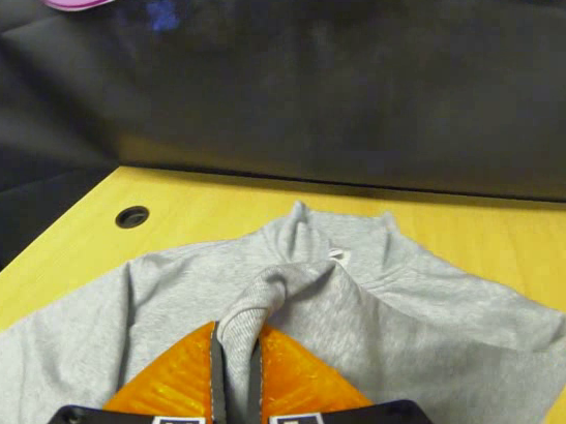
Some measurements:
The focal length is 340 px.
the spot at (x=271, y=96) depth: 0.400 meters
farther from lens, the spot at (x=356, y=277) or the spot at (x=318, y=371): The spot at (x=356, y=277)
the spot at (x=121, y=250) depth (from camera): 0.415 meters
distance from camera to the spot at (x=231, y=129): 0.447 meters
